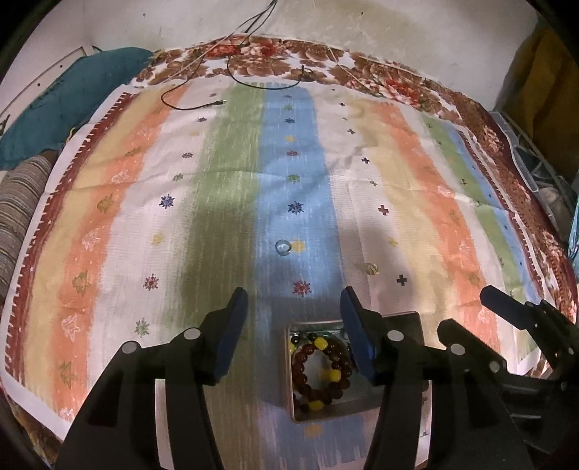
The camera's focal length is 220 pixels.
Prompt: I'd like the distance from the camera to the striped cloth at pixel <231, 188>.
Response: 31.0cm

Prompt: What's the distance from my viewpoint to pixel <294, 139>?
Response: 39.2cm

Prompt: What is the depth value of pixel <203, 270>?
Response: 24.5cm

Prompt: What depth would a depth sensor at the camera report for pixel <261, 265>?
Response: 26.4cm

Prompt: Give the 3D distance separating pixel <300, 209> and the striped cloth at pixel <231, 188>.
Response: 10.4cm

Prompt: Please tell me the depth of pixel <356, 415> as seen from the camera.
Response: 18.3cm

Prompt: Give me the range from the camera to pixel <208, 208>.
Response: 28.6cm

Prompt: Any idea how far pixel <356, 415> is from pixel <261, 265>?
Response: 21.5cm

